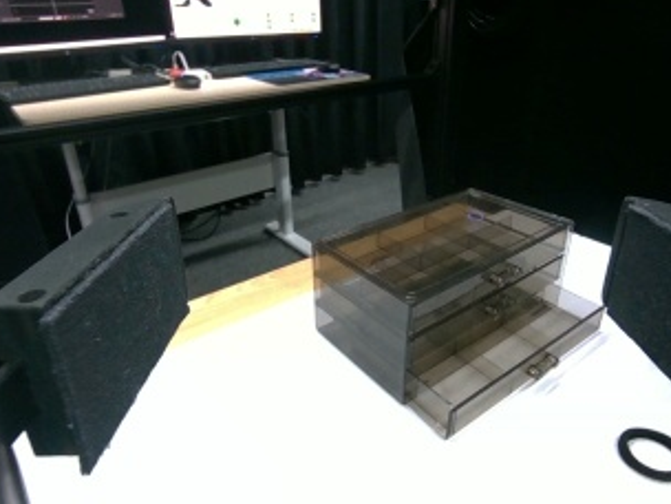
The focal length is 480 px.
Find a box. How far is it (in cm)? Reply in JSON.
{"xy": [446, 284], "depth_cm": 38.1}
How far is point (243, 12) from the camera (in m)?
1.620
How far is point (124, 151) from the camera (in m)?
2.031
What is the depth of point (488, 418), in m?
0.387
